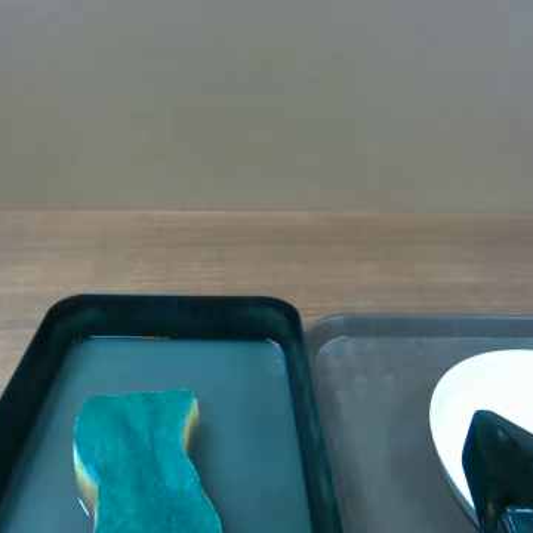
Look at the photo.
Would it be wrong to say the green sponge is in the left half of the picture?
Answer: no
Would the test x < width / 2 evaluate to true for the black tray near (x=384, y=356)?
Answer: no
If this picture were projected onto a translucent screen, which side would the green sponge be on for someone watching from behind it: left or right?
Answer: right
